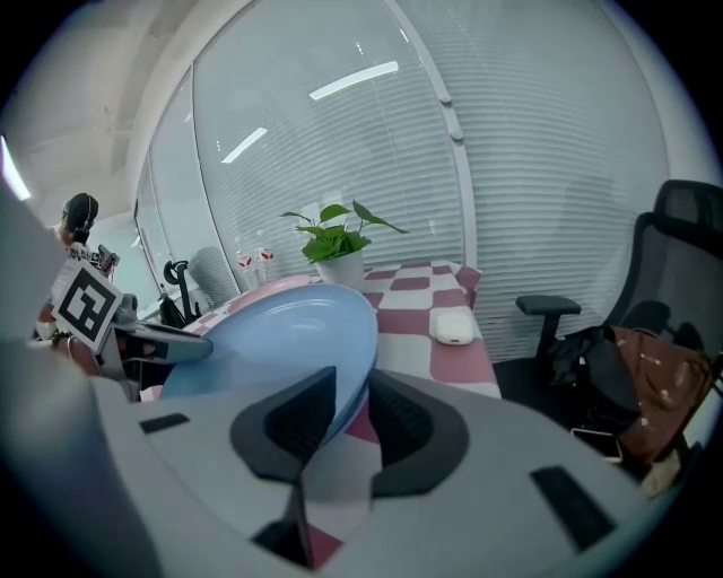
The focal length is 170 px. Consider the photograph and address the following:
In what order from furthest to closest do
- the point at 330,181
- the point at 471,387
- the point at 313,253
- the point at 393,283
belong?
the point at 330,181 > the point at 393,283 > the point at 313,253 > the point at 471,387

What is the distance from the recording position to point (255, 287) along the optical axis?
2.110 feet

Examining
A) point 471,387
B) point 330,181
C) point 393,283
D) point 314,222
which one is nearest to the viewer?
point 471,387

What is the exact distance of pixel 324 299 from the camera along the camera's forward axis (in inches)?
7.88

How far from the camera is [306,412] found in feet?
0.229

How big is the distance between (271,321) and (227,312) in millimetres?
408

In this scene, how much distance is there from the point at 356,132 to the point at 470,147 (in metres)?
0.317

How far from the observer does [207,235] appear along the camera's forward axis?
779mm

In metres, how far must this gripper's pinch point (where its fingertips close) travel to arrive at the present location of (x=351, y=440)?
0.068

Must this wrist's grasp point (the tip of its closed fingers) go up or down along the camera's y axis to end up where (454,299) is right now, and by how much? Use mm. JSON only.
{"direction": "up", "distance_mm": 35}

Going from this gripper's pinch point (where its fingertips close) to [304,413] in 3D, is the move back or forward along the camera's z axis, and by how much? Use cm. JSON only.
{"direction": "back", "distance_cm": 3.8}

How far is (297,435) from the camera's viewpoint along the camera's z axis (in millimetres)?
63

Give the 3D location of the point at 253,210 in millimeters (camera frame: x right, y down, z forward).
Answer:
(-428, -331, 619)

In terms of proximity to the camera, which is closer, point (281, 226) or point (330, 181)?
point (330, 181)

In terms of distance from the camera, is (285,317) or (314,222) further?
(314,222)

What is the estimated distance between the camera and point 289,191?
540 millimetres

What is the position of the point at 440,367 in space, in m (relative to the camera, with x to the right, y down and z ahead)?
(0.086, 0.080, 0.154)

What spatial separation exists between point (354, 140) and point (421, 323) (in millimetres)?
526

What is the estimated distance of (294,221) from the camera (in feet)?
1.931

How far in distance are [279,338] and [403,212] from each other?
0.455 meters

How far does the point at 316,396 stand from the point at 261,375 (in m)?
0.115

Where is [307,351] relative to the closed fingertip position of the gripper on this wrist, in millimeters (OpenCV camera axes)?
(-42, 12, 59)

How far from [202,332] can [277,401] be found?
1.661 feet

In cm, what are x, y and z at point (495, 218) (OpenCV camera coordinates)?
(37.9, -19.1, 36.5)

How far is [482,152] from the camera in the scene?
304mm

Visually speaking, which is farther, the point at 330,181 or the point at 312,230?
the point at 330,181

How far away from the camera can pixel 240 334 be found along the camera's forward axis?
7.73 inches
